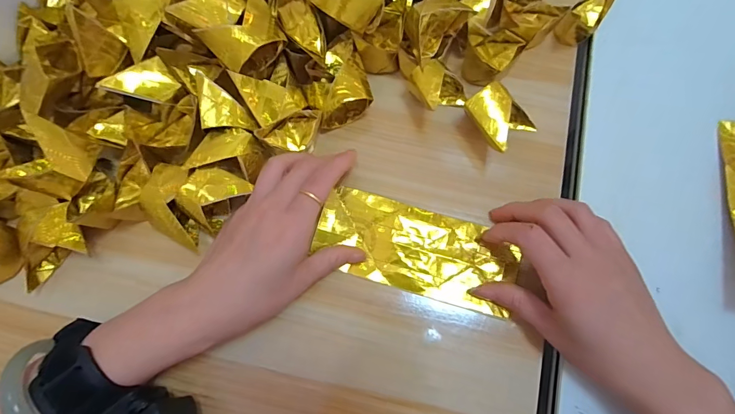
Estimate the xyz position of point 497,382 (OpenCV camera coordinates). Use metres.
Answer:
(0.090, 0.121, 0.272)

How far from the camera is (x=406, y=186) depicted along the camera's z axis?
12.74 inches

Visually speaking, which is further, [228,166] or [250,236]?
[228,166]

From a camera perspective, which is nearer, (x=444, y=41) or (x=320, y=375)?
(x=320, y=375)

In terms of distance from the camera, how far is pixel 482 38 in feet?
1.057

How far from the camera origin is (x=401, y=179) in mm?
324

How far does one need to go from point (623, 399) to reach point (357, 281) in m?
0.181

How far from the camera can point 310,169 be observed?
27.3cm

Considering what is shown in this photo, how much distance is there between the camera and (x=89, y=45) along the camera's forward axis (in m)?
0.270

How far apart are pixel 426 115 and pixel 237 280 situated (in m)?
0.197

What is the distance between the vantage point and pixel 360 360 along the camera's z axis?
0.273m

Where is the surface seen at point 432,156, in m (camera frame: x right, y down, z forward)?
(0.054, -0.042, 0.326)

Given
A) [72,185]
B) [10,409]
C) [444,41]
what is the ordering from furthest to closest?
[444,41]
[72,185]
[10,409]

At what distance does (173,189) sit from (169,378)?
0.132m

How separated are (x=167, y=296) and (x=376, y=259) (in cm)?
14.1

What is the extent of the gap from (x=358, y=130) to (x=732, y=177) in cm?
28.9

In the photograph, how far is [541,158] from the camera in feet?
1.061

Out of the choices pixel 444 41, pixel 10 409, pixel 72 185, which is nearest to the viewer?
pixel 10 409

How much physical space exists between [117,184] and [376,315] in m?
0.213

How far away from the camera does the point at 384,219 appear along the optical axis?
0.301 m

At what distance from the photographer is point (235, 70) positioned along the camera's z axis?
0.280 meters

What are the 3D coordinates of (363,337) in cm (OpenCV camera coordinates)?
(-0.3, 9.2, 27.6)

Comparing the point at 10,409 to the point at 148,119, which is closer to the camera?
the point at 10,409
